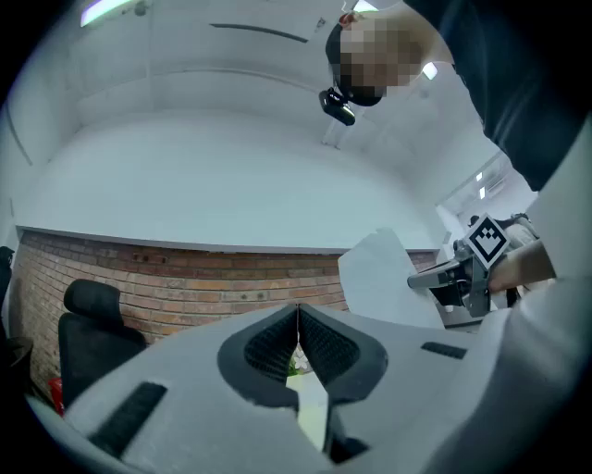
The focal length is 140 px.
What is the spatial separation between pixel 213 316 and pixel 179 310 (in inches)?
6.80

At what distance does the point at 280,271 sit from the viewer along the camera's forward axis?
2.619 feet

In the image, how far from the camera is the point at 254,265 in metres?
0.763

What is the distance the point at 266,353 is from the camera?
7.0cm

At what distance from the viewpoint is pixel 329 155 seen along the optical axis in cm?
146.2

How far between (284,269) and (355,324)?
762 mm

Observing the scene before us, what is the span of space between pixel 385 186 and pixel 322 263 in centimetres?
153.6

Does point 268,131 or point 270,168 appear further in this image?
point 268,131

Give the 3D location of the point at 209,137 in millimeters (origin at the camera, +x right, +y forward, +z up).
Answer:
(-759, 948, 864)

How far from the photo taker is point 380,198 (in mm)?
1416

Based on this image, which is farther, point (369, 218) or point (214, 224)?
point (369, 218)

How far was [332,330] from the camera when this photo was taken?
69 millimetres

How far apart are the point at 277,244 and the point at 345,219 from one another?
572 mm

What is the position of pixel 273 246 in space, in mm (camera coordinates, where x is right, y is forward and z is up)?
(-119, 704, -53)

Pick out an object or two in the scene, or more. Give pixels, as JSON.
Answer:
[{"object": "sheet", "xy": [381, 277]}]

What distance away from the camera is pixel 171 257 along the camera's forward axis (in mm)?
606

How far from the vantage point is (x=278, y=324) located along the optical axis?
8.2 cm

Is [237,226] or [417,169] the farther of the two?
[417,169]
